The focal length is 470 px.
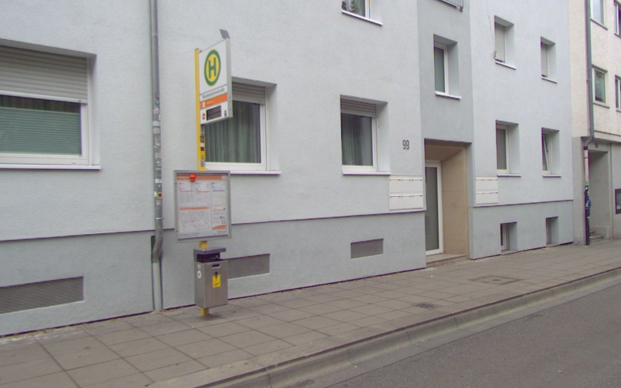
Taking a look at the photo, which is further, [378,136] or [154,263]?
[378,136]

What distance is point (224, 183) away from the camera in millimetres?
6391

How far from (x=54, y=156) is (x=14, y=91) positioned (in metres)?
0.84

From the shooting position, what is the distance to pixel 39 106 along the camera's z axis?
5969mm

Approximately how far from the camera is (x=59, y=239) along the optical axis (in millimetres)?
5569

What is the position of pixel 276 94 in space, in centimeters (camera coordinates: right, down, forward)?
(-56, -159, 775)

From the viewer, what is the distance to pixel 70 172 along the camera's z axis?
5.63 meters

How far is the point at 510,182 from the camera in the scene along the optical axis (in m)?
12.7

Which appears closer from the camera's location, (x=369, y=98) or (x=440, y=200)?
(x=369, y=98)

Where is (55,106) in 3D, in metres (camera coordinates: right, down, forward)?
(-3.31, -1.09, 6.06)

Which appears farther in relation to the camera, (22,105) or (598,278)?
(598,278)

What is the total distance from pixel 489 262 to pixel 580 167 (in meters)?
7.13

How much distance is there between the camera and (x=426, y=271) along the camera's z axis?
31.7 ft

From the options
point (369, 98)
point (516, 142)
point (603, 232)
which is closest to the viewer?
point (369, 98)

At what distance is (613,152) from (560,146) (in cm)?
370

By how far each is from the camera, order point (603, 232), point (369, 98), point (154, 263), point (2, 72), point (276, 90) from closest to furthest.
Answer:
point (2, 72)
point (154, 263)
point (276, 90)
point (369, 98)
point (603, 232)

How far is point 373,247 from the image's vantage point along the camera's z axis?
9279 millimetres

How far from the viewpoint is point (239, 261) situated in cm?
727

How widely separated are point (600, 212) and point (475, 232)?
29.2ft

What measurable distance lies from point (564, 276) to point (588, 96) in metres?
8.86

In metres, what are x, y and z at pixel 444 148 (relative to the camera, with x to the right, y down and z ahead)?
(3.21, -1.04, 11.21)

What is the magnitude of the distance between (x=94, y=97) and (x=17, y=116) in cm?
90

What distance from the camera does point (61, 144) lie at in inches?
232
